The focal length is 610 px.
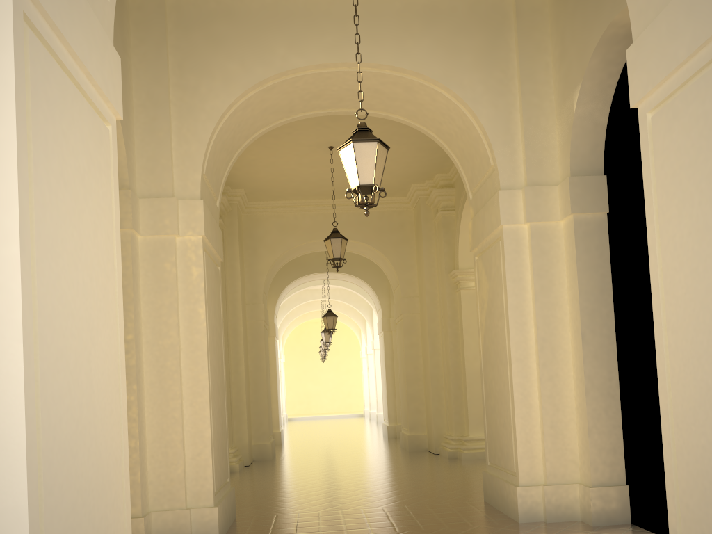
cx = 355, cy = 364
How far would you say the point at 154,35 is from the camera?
23.3 ft

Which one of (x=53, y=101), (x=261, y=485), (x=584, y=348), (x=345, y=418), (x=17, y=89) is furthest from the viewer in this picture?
(x=345, y=418)

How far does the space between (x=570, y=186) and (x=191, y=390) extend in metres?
4.96

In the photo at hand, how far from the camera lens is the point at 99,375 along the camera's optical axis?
3499 mm

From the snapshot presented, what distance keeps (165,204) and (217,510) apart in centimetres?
356

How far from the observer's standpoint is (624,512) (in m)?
6.87

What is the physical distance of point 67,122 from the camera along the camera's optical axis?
126 inches

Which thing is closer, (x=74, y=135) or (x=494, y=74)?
(x=74, y=135)

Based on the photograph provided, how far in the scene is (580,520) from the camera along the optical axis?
715cm

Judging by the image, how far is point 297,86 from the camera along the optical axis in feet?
25.4

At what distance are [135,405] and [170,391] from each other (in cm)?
45

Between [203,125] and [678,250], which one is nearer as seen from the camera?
[678,250]

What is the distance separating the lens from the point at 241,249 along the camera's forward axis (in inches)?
600

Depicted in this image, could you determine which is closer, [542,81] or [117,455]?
[117,455]

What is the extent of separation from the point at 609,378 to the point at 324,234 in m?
10.2

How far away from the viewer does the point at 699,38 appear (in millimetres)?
3554

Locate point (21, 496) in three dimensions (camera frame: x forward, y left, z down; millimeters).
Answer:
(2562, 1406, 558)

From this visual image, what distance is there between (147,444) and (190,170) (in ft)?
10.6

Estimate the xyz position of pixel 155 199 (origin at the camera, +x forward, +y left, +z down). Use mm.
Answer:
(6991, 2303, -1886)

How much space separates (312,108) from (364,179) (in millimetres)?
3451

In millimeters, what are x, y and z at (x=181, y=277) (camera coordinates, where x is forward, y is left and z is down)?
(7106, 2033, -1016)

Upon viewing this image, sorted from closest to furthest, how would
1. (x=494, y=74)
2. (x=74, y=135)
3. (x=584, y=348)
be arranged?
1. (x=74, y=135)
2. (x=584, y=348)
3. (x=494, y=74)

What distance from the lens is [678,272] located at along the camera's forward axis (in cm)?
392
